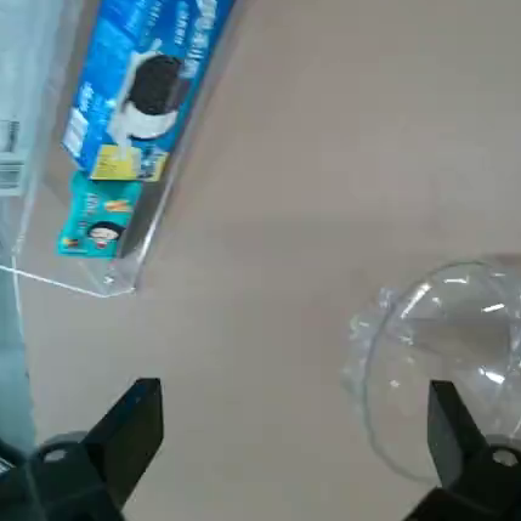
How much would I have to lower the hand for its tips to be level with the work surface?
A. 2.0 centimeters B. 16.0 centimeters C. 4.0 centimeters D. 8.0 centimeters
B.
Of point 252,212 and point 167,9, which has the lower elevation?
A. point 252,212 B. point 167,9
A.
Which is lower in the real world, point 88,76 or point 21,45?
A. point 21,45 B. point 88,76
B.
